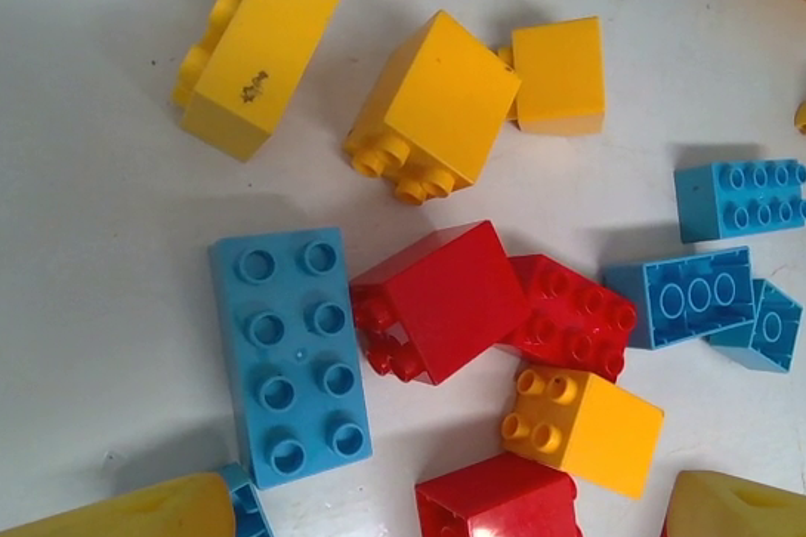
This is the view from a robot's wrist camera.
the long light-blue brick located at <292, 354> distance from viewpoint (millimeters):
148
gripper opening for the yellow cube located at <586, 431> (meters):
0.031
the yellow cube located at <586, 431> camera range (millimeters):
180
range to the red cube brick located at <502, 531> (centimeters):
16.4
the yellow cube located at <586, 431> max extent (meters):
0.049
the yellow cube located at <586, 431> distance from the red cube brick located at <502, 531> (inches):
1.6
